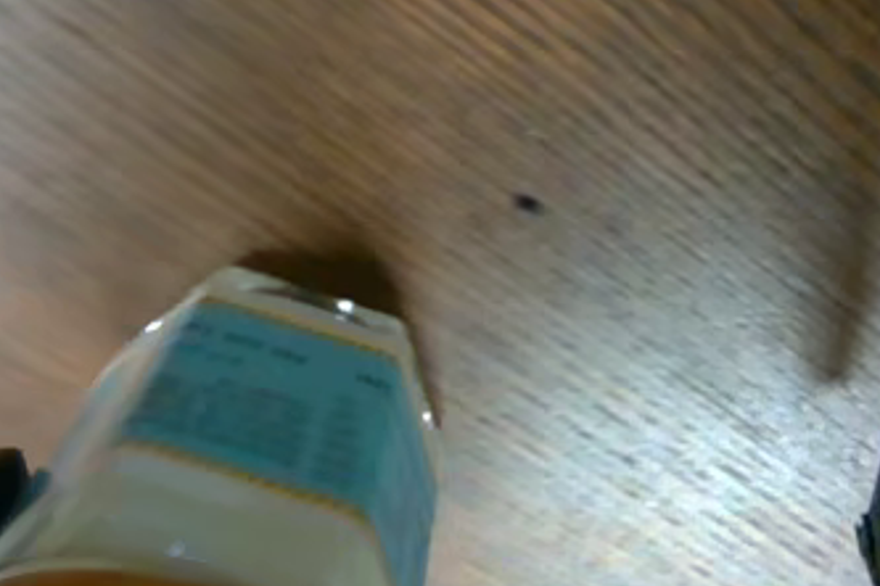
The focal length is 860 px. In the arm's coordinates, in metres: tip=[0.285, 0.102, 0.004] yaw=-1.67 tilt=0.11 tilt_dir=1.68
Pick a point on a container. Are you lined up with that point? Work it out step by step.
Container: at (215, 539)
Going straight down, the gripper lands at: (469, 394)
Gap right in the image: about -0.019 m
Gap up in the image: about 0.014 m (as if seen from straight overhead; perspective puts the point's pixel below the landing spot)
Image right, in the arm's axes = (cos(yaw), sin(yaw)) = (cos(-1.67), sin(-1.67)) = (-0.099, -0.995)
Image up, in the arm's axes = (-sin(yaw), cos(yaw)) = (0.995, -0.099)
Move = gap right * image right + gap up * image up = -0.019 * (-0.099, -0.995) + 0.014 * (0.995, -0.099) = (0.016, 0.018) m
New position = tip + move = (0.285, 0.102) + (0.016, 0.018) = (0.301, 0.120) m
Distance to move = sqrt(0.016^2 + 0.018^2) = 0.024 m
Lined up (within 0.02 m)? 0.024 >= 0.02, so no
